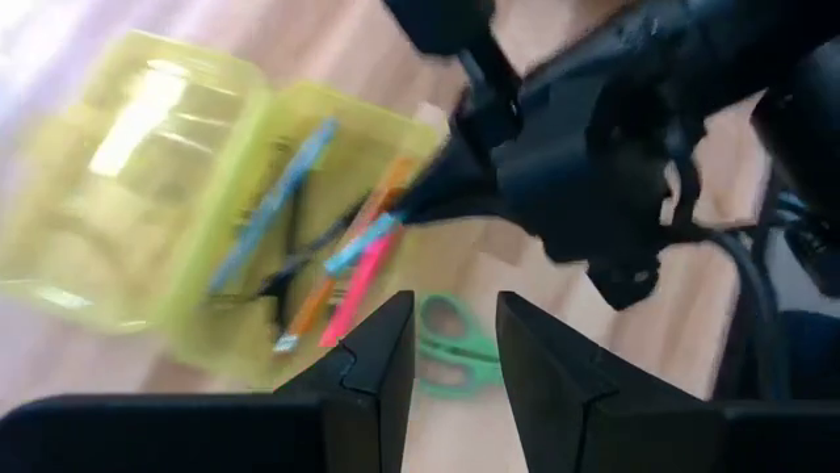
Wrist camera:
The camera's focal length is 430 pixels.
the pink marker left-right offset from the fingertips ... Left: 5.7cm
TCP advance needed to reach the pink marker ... 20.3cm
